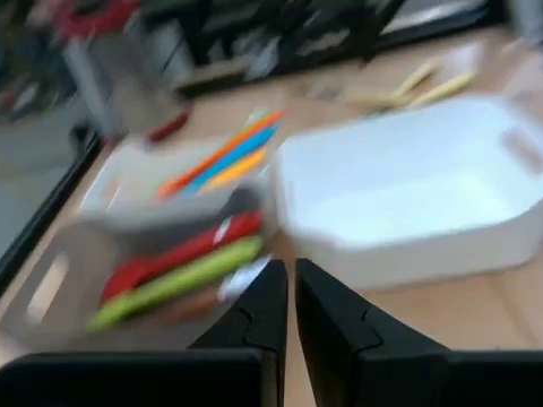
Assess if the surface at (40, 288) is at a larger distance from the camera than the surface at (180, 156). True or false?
false
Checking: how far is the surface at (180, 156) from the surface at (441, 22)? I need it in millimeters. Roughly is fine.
roughly 562 mm
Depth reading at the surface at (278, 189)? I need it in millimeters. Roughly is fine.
roughly 308 mm
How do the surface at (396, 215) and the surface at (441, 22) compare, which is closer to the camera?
the surface at (396, 215)
